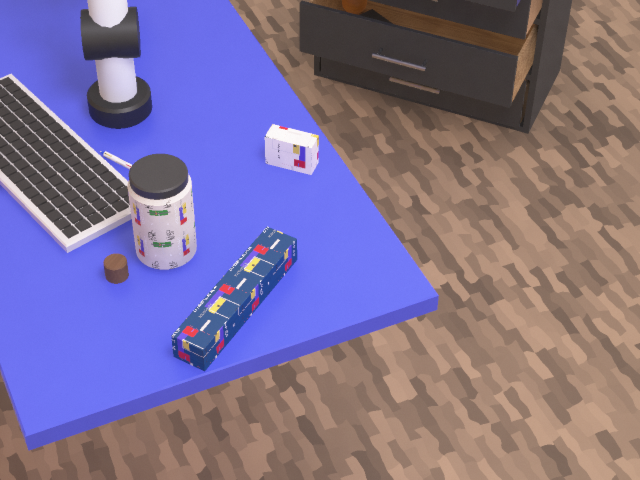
(1) Is the spot at x=238, y=84 nearer to the point the photo was taken from than the box at x=234, y=299? Return a boolean.
Solution: False
(2) Give me the range from the camera to the cylinder at x=116, y=268.
Solution: ~1.56 m.
(3) What's the distance to the keyboard at x=56, y=171 from the camera position?
Solution: ~1.70 m.
(4) depth from camera for the spot at x=126, y=147
Solution: ~1.76 m.
(5) Between the box at x=234, y=299 and the keyboard at x=56, y=171, how far is it?
Solution: ~0.36 m.
(6) Depth comparison between the spot at x=93, y=146 and the spot at x=459, y=141: which is farther?
Solution: The spot at x=459, y=141.
(7) Could you tell me how far apart the cylinder at x=116, y=268 and the spot at x=93, y=146 really are?
Solution: ~0.27 m.
